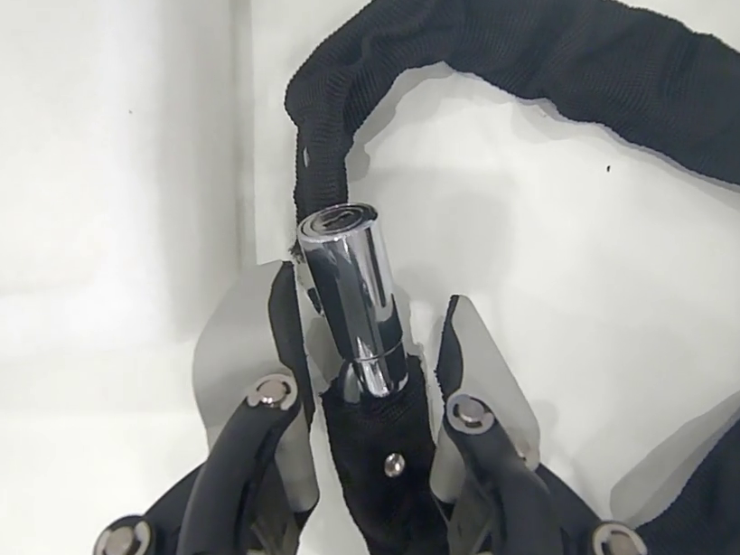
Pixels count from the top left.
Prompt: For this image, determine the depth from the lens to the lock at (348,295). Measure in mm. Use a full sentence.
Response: The lock at (348,295) has a depth from the camera of 96 millimeters.

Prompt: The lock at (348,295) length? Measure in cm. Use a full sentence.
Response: The estimate for the length of the lock at (348,295) is 4.9 centimeters.

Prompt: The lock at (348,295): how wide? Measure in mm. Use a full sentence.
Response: To grasp the lock at (348,295), the gripper must open about 17 millimeters.

